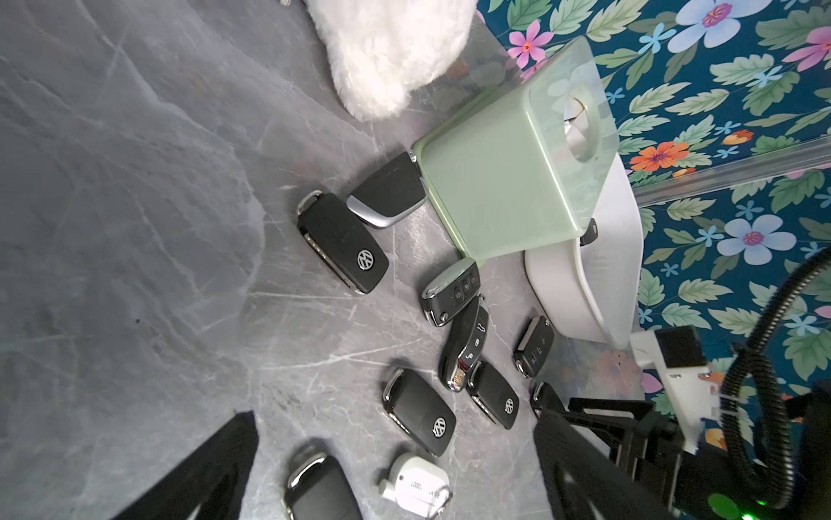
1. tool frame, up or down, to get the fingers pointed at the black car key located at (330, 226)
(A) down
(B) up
(B) up
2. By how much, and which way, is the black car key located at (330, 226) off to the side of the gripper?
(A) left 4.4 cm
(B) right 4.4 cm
(A) left 4.4 cm
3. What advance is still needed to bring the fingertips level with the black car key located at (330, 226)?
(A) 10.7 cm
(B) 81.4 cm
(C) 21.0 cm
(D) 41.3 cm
(A) 10.7 cm
